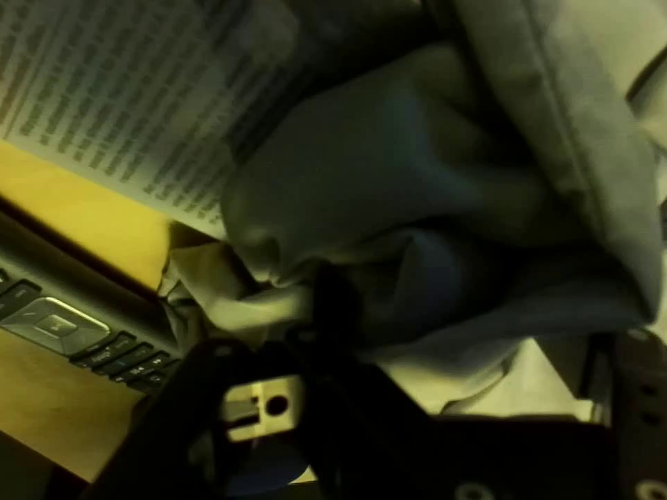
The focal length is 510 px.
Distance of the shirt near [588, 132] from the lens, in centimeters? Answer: 10.4
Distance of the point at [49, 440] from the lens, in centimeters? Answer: 36.2
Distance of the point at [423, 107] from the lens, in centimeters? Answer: 12.0
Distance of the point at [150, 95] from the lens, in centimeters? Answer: 13.9
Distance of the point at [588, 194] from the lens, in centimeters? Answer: 10.7
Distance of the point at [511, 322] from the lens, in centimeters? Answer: 11.9
